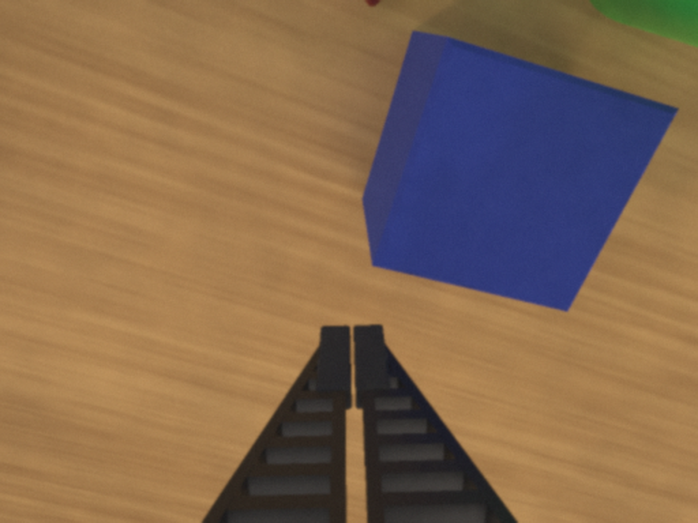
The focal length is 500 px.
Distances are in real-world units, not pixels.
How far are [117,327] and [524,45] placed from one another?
17.6cm

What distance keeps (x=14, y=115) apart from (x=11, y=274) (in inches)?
2.36

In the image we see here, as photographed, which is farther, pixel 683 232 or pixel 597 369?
pixel 597 369

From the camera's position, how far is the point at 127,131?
0.161 m

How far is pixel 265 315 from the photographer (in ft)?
0.634

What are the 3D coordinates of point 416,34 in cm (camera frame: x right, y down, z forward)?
(1.9, -6.4, 13.9)

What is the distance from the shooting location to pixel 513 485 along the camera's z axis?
0.240 meters

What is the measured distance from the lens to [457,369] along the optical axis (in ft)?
0.680

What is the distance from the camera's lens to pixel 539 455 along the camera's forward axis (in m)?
0.231

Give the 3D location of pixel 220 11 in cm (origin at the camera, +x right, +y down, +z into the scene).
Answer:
(-3.8, -7.4, 14.6)

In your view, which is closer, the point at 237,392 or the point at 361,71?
the point at 361,71

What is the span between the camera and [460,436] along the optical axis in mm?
224

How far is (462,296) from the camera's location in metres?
0.192

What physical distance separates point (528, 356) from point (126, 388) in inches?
6.63

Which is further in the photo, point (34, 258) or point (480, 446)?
point (480, 446)

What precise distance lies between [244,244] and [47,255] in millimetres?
72

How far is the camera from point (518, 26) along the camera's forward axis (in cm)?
15.0
